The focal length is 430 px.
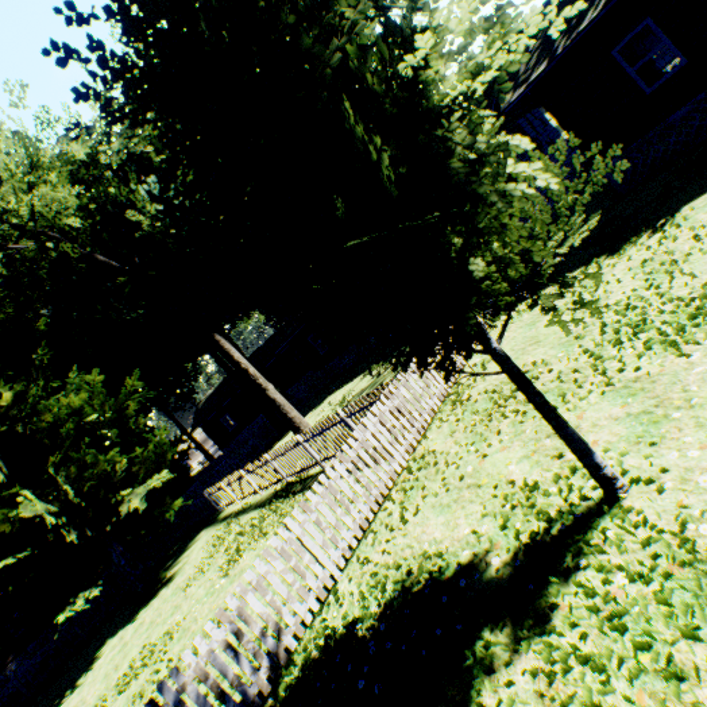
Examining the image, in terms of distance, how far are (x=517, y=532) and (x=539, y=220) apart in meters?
3.57

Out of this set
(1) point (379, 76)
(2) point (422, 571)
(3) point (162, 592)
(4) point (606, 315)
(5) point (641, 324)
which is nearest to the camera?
(1) point (379, 76)

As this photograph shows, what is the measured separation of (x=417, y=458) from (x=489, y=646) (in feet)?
15.7

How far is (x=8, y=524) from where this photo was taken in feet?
45.0

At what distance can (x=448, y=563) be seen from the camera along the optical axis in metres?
5.56

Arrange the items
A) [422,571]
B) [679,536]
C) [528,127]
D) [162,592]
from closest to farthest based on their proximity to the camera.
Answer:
[679,536] < [422,571] < [162,592] < [528,127]

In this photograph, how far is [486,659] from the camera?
4.11 metres

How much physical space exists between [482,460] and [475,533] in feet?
4.95

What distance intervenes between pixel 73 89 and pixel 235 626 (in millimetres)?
6480

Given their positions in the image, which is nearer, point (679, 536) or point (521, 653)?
point (679, 536)

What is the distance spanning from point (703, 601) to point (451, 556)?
2.80m

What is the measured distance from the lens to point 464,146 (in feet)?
8.66

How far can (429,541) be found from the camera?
20.5 ft

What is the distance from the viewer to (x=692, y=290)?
252 inches

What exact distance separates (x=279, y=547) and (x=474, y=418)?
4.09 meters

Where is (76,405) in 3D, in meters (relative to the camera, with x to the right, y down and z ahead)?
(-10.82, 1.99, 16.66)

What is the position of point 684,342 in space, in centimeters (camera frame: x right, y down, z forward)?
(414, -16, 554)

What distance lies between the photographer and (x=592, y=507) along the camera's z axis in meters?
4.59

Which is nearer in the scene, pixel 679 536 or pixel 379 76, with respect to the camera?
pixel 379 76

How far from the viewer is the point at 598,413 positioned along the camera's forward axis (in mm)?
5747

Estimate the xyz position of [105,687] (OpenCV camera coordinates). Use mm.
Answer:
(-6672, 8937, 12008)

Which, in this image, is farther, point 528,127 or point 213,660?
point 528,127

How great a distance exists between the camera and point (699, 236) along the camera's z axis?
7.59 meters
